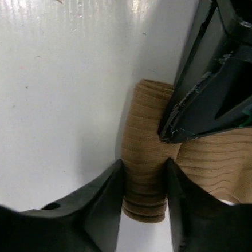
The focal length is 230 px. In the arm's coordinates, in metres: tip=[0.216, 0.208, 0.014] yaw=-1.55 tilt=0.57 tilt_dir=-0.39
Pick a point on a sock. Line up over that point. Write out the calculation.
Sock: at (144, 183)
Going straight down, the gripper lands at: (144, 164)
Gap right in the image ≈ -0.003 m
Gap up in the image ≈ -0.006 m
Image right, in the arm's axes = (cos(yaw), sin(yaw)) = (cos(-1.55), sin(-1.55)) = (0.021, -1.000)
Image up, in the arm's axes = (-sin(yaw), cos(yaw)) = (1.000, 0.021)
Move = gap right · image right + gap up · image up = -0.003 · (0.021, -1.000) + (-0.006) · (1.000, 0.021) = (-0.006, 0.003) m
Target = tip + move = (0.216, 0.208) + (-0.006, 0.003) = (0.210, 0.211) m
Distance to move = √((-0.006)² + 0.003²) = 0.007 m
Lined up before the move (within 0.02 m)? 0.007 < 0.02, so yes
